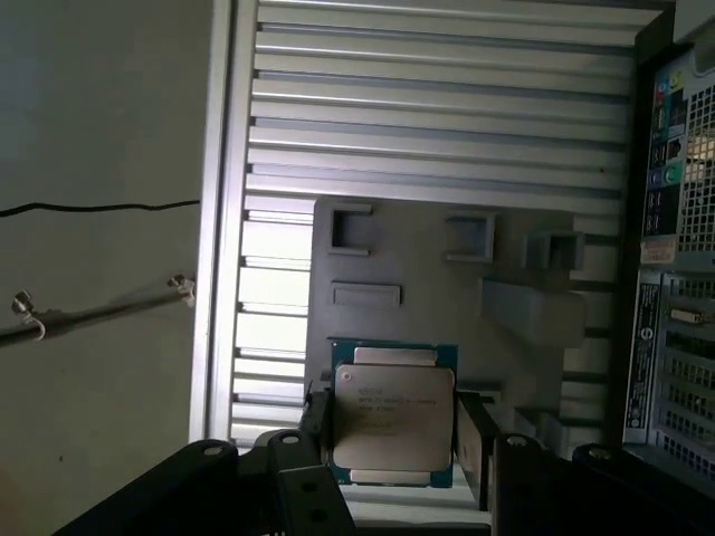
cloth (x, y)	not in view
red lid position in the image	no red lid in this image
pixel (687, 428) z-depth	317mm
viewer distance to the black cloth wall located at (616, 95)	black cloth wall not found
camera range to the cpu located at (393, 415)	157mm
distance from camera to the desk located at (447, 123)	370mm
real distance pixel (371, 380) to pixel (186, 175)	1191mm
